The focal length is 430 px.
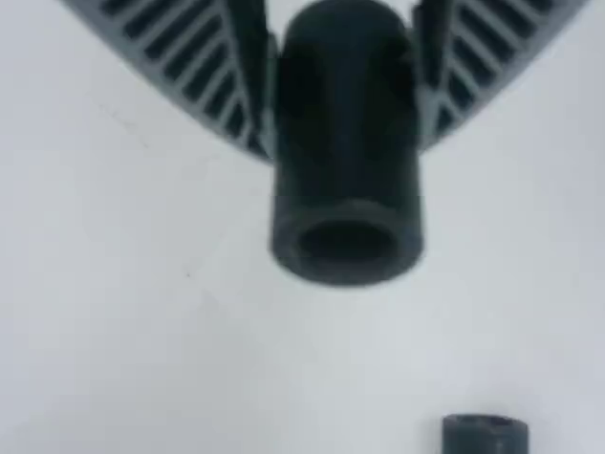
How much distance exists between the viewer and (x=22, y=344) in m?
0.186

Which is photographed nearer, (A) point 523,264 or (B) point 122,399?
(B) point 122,399

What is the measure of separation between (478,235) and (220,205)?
155mm

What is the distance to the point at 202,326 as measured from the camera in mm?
211

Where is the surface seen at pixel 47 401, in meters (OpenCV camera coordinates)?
(-0.111, 0.076, 0.189)

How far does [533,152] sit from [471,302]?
106 millimetres

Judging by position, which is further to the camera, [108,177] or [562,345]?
[562,345]

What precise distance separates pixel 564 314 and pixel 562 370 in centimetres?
3.5

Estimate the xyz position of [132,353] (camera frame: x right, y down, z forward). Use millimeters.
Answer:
(-78, 58, 201)

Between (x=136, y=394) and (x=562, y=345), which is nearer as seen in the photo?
(x=136, y=394)

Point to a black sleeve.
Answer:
(346,207)

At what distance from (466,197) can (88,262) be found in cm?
20.9

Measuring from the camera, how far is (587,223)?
29.2 cm

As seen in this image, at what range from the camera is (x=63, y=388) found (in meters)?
0.191

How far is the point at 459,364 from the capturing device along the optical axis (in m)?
0.256

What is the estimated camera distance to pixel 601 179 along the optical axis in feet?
0.974

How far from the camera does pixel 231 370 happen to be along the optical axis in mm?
215

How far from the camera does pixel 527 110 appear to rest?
10.97 inches
